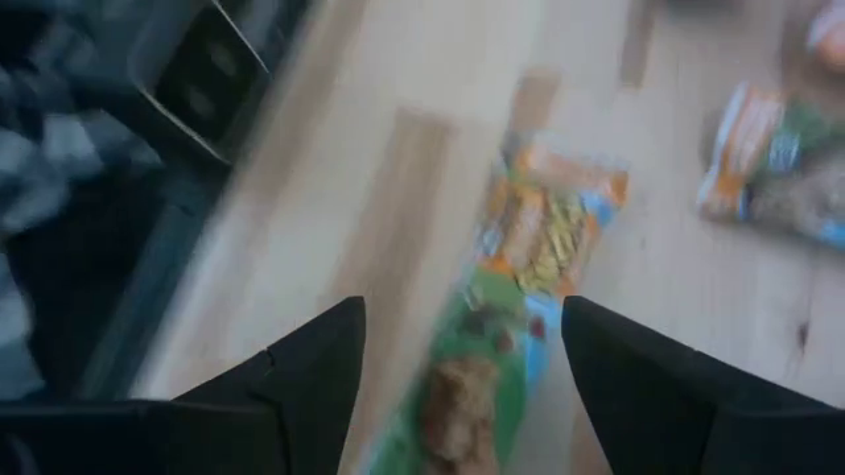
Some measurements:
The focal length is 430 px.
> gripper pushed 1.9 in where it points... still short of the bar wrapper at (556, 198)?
No.
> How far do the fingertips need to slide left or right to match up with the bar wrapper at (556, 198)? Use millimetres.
Right by 31 mm.
